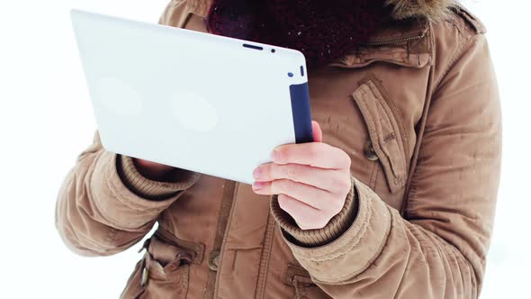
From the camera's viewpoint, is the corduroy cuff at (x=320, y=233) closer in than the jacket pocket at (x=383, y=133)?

yes

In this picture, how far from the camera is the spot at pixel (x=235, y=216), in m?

1.01 m

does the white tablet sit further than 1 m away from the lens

no

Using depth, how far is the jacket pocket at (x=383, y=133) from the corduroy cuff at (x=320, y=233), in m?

0.18 m

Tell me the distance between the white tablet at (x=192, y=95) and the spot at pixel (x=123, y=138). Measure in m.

0.12 m

